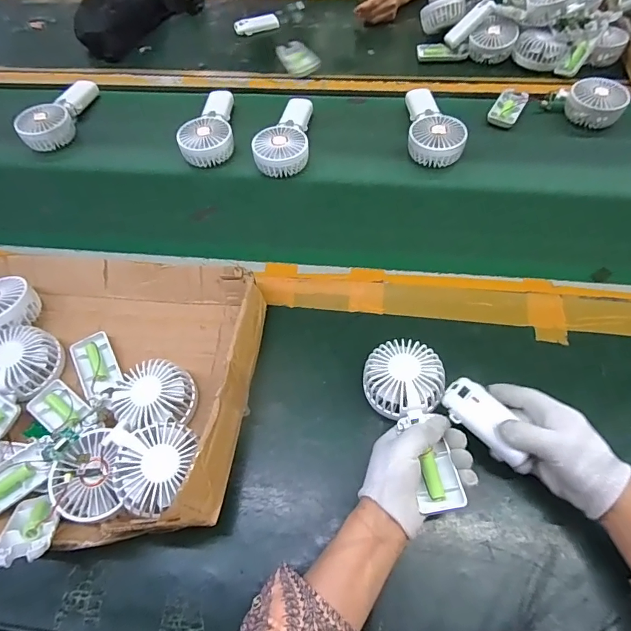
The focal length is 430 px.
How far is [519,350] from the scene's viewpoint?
1.703 feet

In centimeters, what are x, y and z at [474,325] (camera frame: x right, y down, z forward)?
(19.8, 1.3, 53.6)

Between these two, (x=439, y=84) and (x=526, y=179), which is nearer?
(x=526, y=179)

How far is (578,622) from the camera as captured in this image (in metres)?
0.387

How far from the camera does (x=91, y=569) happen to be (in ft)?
1.402

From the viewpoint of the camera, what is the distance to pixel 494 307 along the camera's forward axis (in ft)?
1.777

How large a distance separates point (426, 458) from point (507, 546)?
116mm

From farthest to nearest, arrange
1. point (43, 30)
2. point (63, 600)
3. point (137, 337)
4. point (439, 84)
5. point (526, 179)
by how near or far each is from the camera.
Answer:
1. point (43, 30)
2. point (439, 84)
3. point (526, 179)
4. point (137, 337)
5. point (63, 600)

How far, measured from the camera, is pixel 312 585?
0.364 m

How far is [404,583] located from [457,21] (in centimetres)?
92.1

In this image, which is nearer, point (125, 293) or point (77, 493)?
point (77, 493)

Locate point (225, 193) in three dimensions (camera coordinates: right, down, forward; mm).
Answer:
(-144, -197, 691)

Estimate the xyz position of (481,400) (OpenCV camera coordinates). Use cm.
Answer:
(16.9, 8.6, 43.8)

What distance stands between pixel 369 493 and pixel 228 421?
156mm

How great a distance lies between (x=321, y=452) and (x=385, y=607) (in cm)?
15.3

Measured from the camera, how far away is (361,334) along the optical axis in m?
0.544

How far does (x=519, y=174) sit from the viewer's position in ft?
2.302

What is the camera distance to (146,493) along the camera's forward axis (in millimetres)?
395

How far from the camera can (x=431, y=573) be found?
0.410m

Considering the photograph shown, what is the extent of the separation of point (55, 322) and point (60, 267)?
0.075 metres

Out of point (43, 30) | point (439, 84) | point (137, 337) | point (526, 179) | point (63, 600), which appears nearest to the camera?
point (63, 600)

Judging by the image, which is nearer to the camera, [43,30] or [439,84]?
[439,84]

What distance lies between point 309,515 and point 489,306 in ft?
1.079
